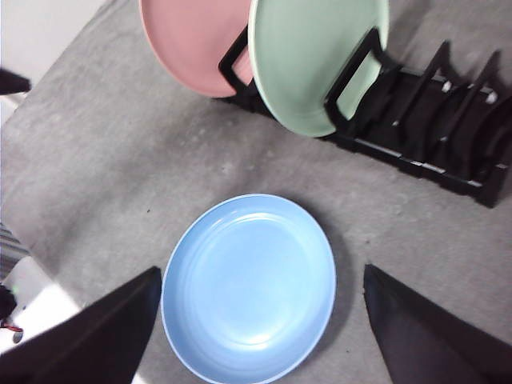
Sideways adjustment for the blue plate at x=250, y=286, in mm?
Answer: Lining my fingers up with the blue plate at x=250, y=286 takes a sideways move of 14mm to the left.
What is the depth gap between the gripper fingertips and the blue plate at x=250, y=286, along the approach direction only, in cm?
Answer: Measured along the approach axis, the fingertips are short of the blue plate at x=250, y=286 by 22cm.
